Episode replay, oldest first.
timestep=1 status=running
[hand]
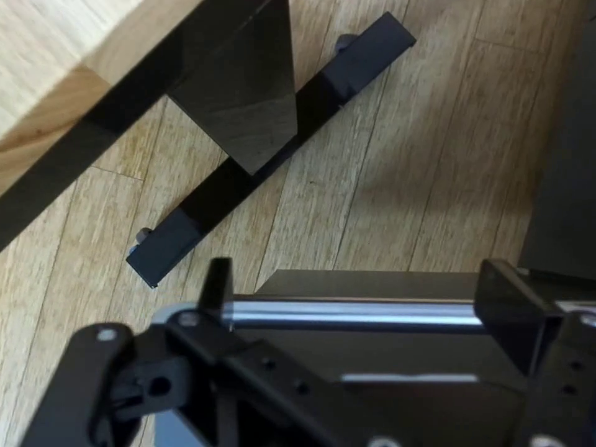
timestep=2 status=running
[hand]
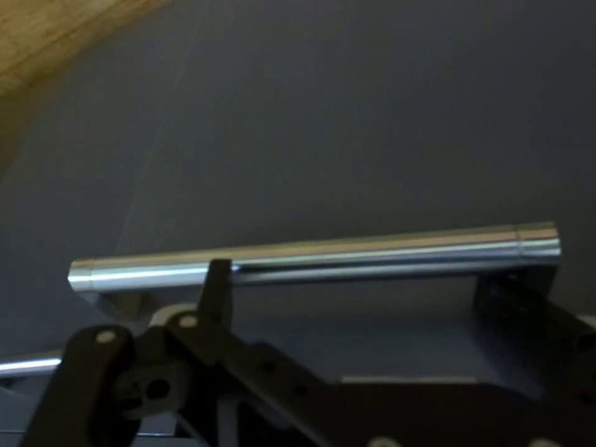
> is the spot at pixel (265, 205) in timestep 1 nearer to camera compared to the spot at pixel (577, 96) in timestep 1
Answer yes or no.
no
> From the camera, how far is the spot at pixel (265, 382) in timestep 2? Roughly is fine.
approx. 9cm
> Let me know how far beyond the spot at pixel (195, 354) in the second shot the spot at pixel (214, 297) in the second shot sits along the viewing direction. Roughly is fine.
approx. 3cm
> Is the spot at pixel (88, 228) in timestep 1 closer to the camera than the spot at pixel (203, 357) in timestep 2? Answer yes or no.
no
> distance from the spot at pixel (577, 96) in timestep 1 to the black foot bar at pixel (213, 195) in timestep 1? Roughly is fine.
approx. 63cm
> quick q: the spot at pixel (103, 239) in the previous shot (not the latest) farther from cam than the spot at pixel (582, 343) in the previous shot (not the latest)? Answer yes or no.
yes
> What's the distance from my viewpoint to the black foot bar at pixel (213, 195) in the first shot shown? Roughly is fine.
approx. 88cm
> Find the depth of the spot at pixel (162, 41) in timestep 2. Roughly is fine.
approx. 61cm
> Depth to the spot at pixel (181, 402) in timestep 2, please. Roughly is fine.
approx. 11cm
